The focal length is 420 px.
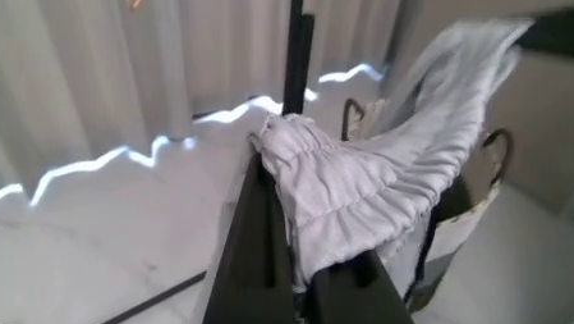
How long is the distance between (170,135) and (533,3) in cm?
127.8

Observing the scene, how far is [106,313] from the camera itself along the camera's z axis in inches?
41.83

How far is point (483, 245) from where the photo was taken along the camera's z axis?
1.344 m

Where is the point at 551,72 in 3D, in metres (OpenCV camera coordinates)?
(0.815, -0.277, 1.351)

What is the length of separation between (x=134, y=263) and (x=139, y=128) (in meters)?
0.483

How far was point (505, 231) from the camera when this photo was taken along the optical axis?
1398 mm

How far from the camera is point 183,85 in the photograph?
4.671 ft

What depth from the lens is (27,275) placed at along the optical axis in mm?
1117

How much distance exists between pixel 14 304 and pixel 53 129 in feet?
1.832

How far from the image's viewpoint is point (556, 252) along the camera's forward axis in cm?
134.5

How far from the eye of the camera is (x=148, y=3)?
122.5 centimetres

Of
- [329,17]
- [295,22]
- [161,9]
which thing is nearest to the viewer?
[295,22]

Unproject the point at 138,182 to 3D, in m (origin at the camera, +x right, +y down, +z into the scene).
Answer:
(-0.524, 0.072, 1.421)

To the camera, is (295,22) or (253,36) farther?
(253,36)

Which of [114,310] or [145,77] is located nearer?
[114,310]

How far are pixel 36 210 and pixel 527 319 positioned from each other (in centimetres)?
150.4

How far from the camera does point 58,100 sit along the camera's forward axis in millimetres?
1253

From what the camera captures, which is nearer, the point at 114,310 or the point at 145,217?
the point at 114,310

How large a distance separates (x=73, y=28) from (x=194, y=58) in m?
0.418

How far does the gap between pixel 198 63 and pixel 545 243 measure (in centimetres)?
129.7

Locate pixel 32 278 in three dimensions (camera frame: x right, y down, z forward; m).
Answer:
(-0.728, 0.334, 1.112)

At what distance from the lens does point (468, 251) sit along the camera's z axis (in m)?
1.322

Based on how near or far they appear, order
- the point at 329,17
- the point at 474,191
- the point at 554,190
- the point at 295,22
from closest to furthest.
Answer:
1. the point at 295,22
2. the point at 474,191
3. the point at 554,190
4. the point at 329,17
